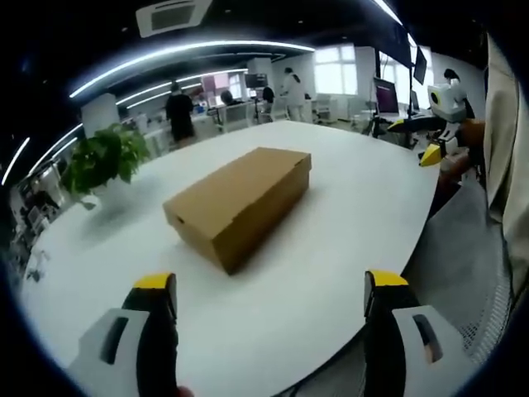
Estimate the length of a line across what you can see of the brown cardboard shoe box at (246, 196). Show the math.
True span ≈ 16.9 cm
Endpoints: (215, 170), (277, 223)
Span in pixels = √((277 − 215)² + (223 − 170)²) = 82 px
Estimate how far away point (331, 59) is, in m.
3.950
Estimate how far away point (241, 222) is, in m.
0.243
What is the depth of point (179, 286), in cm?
23.3
